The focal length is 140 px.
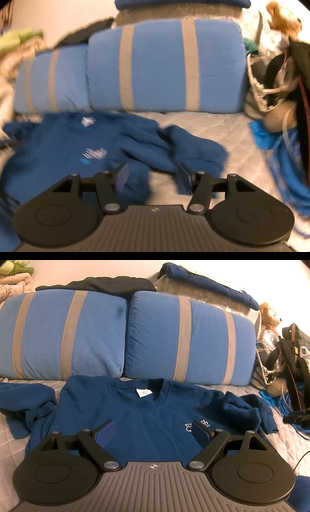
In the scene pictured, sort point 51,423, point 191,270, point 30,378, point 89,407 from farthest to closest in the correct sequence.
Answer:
point 191,270
point 30,378
point 89,407
point 51,423

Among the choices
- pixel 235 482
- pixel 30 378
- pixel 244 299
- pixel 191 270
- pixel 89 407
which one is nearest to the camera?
pixel 235 482

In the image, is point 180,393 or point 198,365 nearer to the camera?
point 180,393

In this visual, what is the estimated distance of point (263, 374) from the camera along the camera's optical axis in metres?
0.519

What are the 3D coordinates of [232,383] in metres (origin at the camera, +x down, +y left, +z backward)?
(-0.024, -0.339, -0.548)

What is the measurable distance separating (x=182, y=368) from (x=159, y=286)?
36.2cm

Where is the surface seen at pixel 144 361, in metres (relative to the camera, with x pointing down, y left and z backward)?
(-0.089, 0.030, -0.451)

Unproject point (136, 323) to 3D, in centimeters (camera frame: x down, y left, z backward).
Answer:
(-20.6, 5.4, -42.0)

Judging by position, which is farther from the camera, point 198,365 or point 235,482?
point 198,365

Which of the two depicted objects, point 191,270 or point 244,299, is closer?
point 191,270

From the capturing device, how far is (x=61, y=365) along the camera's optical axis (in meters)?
0.373

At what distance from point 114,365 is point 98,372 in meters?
0.054

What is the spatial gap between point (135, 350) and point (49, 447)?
0.403 m

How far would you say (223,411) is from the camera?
1.151 feet

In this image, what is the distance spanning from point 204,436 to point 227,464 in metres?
0.051

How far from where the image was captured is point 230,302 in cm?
53.6

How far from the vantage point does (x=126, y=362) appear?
1.500ft

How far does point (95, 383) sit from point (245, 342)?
23.88 inches

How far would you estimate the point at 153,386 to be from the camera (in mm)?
417

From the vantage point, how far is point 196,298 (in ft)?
1.720

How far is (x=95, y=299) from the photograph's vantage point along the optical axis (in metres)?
0.369

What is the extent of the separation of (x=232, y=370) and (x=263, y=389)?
0.695 ft

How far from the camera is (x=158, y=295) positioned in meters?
0.423
